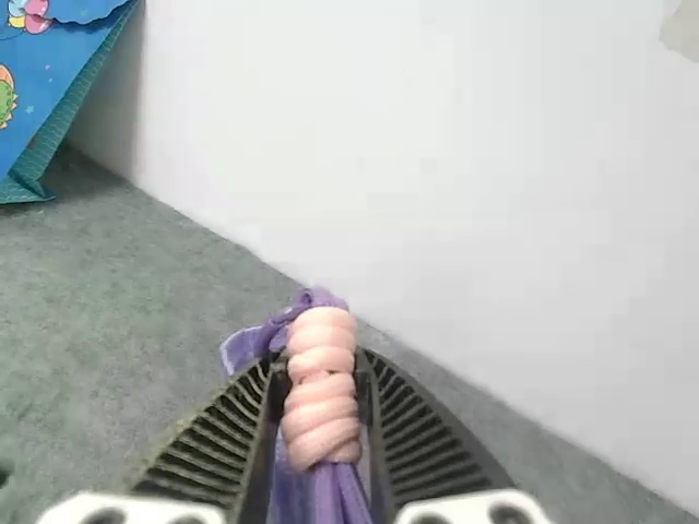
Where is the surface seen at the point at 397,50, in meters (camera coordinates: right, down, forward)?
(0.030, -0.176, 0.410)

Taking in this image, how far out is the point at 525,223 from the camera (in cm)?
42.3

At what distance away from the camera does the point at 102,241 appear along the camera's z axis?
0.511 m

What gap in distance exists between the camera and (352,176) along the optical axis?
18.74 inches

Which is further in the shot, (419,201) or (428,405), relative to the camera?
(419,201)

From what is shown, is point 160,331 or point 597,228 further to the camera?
point 160,331

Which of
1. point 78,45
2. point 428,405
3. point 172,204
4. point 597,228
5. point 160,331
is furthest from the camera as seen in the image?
point 172,204

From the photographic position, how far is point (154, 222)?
0.562m

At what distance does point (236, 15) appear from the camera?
0.461m

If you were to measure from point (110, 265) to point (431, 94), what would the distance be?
346mm

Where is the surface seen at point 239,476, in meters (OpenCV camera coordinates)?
(-0.021, 0.037, 0.085)

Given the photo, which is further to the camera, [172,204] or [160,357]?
[172,204]

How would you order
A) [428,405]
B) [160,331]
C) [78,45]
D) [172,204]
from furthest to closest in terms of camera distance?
[172,204] → [78,45] → [160,331] → [428,405]

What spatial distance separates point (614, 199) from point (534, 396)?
8.27 inches

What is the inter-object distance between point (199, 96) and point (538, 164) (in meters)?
0.346

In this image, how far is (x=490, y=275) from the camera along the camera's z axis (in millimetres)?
456

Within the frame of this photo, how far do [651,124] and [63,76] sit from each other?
1.722 ft

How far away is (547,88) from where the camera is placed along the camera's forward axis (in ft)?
1.229

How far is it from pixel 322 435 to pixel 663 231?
368mm

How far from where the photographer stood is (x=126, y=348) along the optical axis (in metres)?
0.416

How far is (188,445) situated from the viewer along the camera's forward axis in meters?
0.090

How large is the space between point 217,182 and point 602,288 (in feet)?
1.323

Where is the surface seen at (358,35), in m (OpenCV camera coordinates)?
(-0.001, -0.193, 0.420)
